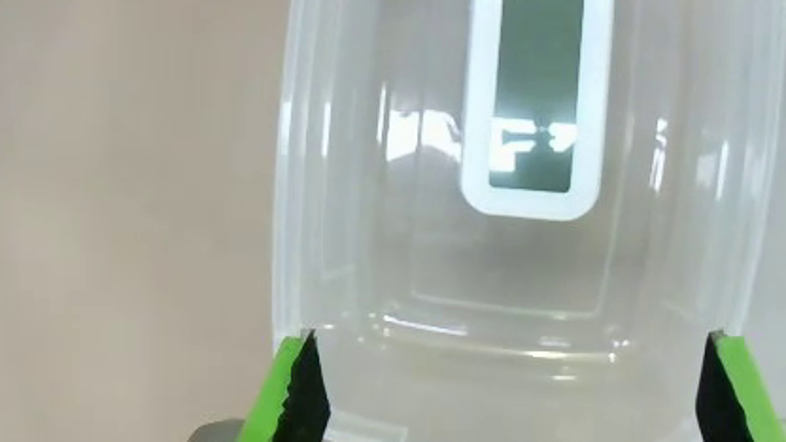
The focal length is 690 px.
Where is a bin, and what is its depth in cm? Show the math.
Location: (728, 65)
Edge pixels: (281, 81), (775, 135)
Size in pixels = sqrt((775 - 281)^2 + (135 - 81)^2) = 497 px
Actual size ≈ 21.6 cm
Distance = focal length * actual size / size in pixels = 690 * 21.6 / 497 = 30.0 cm
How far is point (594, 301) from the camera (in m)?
0.392
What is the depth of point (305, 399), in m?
0.124
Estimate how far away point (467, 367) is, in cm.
40.0
